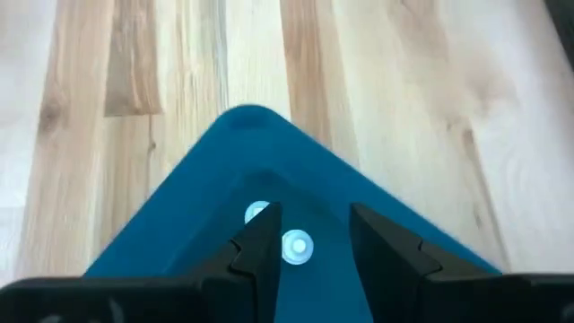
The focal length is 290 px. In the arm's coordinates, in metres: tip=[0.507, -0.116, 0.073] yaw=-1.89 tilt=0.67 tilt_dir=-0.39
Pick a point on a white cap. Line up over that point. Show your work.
White cap: pixel (298, 241)
Going straight down, the gripper lands at: (297, 231)
Gap right in the image ≈ -0.004 m
Gap up in the image ≈ -0.009 m
Image right, in the arm's axes = (cos(yaw), sin(yaw)) = (cos(-1.89), sin(-1.89)) = (-0.314, -0.949)
Image up, in the arm's axes = (-sin(yaw), cos(yaw)) = (0.949, -0.314)
Move = gap right × image right + gap up × image up = -0.004 × (-0.314, -0.949) + (-0.009) × (0.949, -0.314) = (-0.007, 0.007) m
Goal = tip + move = (0.507, -0.116) + (-0.007, 0.007) = (0.500, -0.109) m
Length of the move = √((-0.007)² + 0.007²) = 0.010 m
Lined up to begin with (within 0.02 m)? 0.010 < 0.02, so yes
